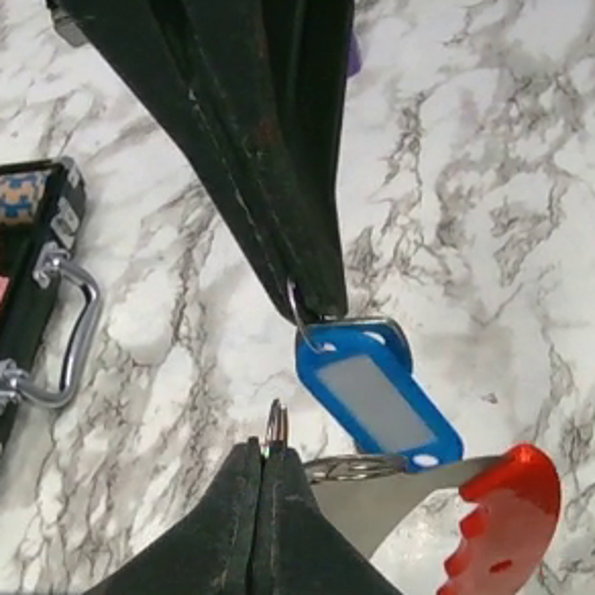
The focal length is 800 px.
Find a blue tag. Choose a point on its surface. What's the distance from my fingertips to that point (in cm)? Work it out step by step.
Where the fingertips would meet: at (266, 469), depth ~ 14.9 cm
Blue tag: at (357, 363), depth ~ 16.2 cm
Ahead = object depth - fingertip depth = 16.2 - 14.9 = 1.3 cm
Right of the fingertips ~ 1.8 cm
Down from the fingertips ~ -2.0 cm
Distance = sqrt(ahead**2 + right**2 + down**2) = sqrt(1.3**2 + 1.8**2 + (-2.0)**2) = 3.0 cm
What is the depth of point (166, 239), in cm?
55.1
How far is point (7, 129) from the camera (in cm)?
67.5
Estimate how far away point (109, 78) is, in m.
0.690
